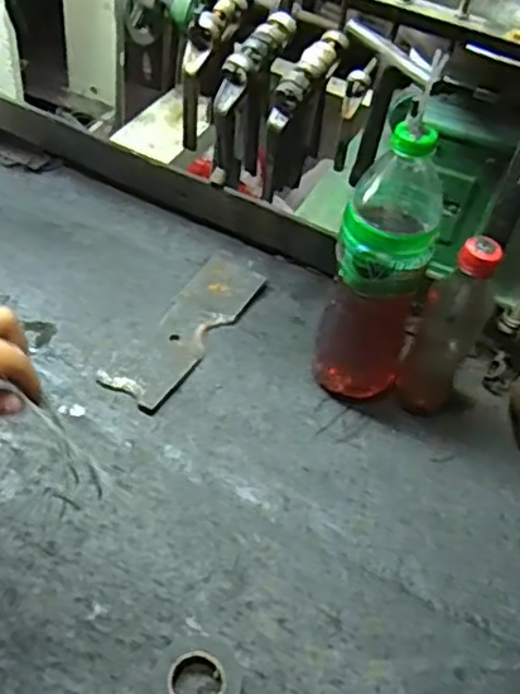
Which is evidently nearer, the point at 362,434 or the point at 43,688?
the point at 43,688

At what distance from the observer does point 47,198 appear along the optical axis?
0.848 metres

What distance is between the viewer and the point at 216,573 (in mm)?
575

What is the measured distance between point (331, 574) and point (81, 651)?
200 millimetres

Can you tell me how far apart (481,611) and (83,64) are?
117.2 centimetres

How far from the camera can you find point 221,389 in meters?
0.693

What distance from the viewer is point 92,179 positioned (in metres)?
0.876

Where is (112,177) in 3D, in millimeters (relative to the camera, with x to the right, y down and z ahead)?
(-178, -206, 865)

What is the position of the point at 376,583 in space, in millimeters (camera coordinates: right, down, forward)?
(93, 189, 589)

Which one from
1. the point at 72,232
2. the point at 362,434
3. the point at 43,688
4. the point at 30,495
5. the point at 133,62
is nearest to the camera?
the point at 43,688

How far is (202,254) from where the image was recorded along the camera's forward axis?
0.817m

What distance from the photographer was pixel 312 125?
60.7 cm

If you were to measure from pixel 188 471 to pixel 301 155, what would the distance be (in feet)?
0.950

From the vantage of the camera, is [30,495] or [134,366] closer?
[30,495]

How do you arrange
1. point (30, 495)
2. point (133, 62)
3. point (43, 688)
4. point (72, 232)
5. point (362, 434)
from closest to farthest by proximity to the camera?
1. point (43, 688)
2. point (30, 495)
3. point (362, 434)
4. point (72, 232)
5. point (133, 62)

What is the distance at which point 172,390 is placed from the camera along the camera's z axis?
685 mm

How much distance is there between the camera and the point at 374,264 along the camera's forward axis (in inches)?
22.02

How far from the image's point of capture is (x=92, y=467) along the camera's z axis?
62.6cm

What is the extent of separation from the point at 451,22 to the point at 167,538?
0.459 meters

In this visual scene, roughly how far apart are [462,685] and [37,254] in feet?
1.919

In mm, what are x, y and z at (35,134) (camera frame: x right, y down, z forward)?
(-274, -260, 868)

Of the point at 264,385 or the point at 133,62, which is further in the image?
the point at 133,62

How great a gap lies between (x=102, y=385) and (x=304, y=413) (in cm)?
19.3
